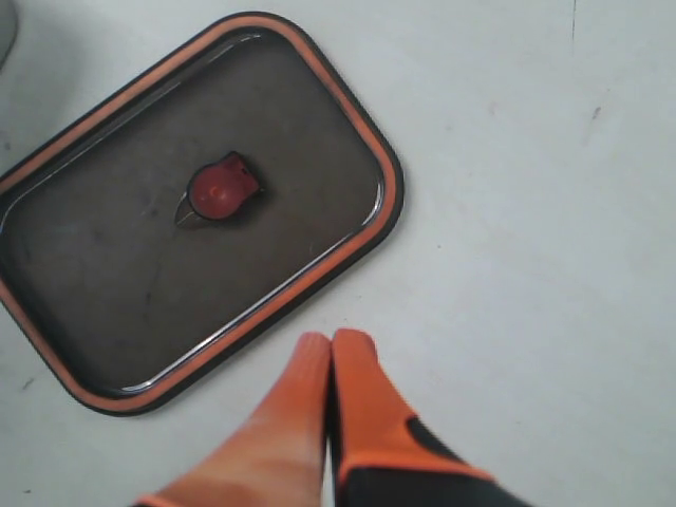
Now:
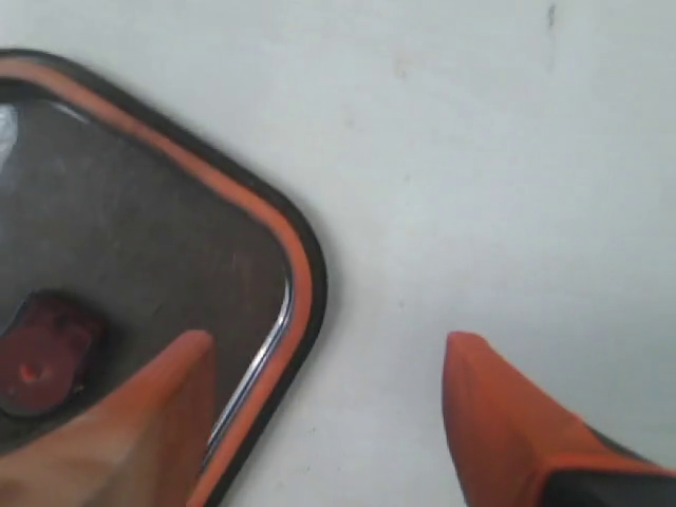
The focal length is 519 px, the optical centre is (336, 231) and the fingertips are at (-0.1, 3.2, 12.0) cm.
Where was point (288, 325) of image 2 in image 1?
[369, 226]
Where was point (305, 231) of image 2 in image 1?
[399, 175]
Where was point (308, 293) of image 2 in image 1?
[389, 211]
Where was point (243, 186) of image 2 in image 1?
[373, 135]
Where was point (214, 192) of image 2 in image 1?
[357, 132]
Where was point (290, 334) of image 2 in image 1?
[368, 231]
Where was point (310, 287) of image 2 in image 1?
[391, 208]
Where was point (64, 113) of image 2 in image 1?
[296, 60]
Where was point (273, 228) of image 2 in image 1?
[382, 164]
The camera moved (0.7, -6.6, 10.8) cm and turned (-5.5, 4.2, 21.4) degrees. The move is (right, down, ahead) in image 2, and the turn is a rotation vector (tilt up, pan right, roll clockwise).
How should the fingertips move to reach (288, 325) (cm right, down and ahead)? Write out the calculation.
Match in image 1: (369, 226)
Lens distortion: small
Corrected for the turn = (369, 226) rotated by (5.5, -4.2, -21.4) degrees = (318, 172)
Disparity in y = 172 - 325 = -153 px
Pixels from centre = 172 - 231 = -59 px
Depth = (focal length × move down - pixels from centre × move ahead) / disparity = (519 × (-6.6) - (-59) × 10.8) / (-153) = (-3425.4 - (-637.2)) / (-153) = -2788.2 / (-153) = 18.2 cm
Right of the camera = (x - centre x) × depth / focal length = (288 - 336) × 18.2 / 519 = -1.7 cm
Down from the camera = (y - centre y) × depth / focal length = (325 - 231) × 18.2 / 519 = 3.3 cm
Offset = (right, down, depth) - fingertips = (-1.7, 3.3, 18.2) - (-0.1, 3.2, 12.0) = (-1.6, 0.1, 6.2) cm
Between the fingers? no
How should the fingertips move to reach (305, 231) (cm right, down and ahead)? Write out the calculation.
Match in image 1: (399, 175)
Lens distortion: small
Corrected for the turn = (399, 175) rotated by (5.5, -4.2, -21.4) degrees = (328, 113)
Disparity in y = 113 - 231 = -118 px
Pixels from centre = 113 - 231 = -118 px
Depth = (focal length × move down - pixels from centre × move ahead) / disparity = (519 × (-6.6) - (-118) × 10.8) / (-118) = (-3425.4 - (-1274.4)) / (-118) = -2151 / (-118) = 18.2 cm
Right of the camera = (x - centre x) × depth / focal length = (305 - 336) × 18.2 / 519 = -1.1 cm
Down from the camera = (y - centre y) × depth / focal length = (231 - 231) × 18.2 / 519 = 0.0 cm
Offset = (right, down, depth) - fingertips = (-1.1, 0.0, 18.2) - (-0.1, 3.2, 12.0) = (-1.0, -3.2, 6.2) cm
Between the fingers? no
